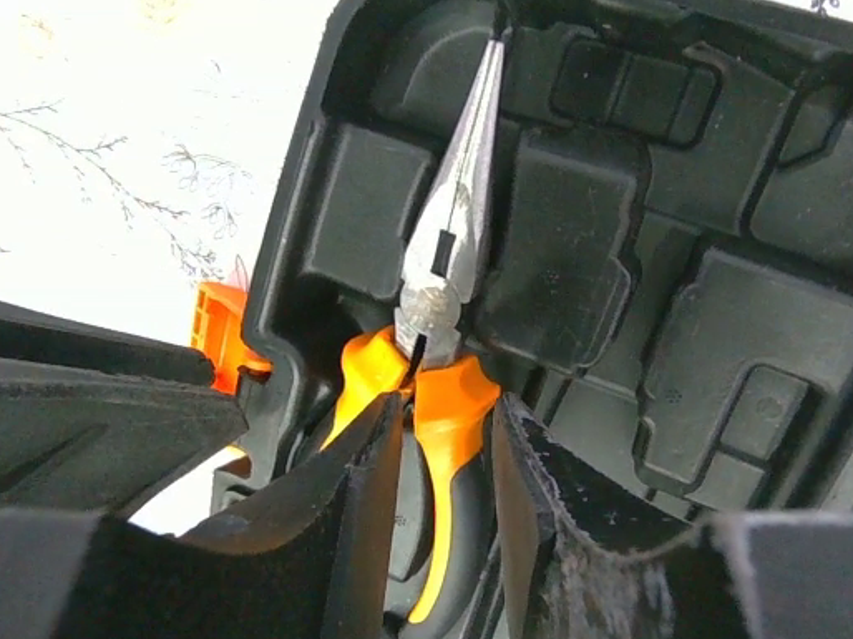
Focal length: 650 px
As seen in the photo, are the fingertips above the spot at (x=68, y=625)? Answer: yes
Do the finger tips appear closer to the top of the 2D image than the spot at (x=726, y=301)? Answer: no
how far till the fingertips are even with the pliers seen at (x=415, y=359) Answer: approx. 0.6in
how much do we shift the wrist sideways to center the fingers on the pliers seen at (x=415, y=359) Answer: left: 0.3in
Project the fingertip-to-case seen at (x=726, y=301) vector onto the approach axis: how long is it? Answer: approx. 0.4in
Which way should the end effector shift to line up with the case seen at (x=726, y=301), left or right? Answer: right
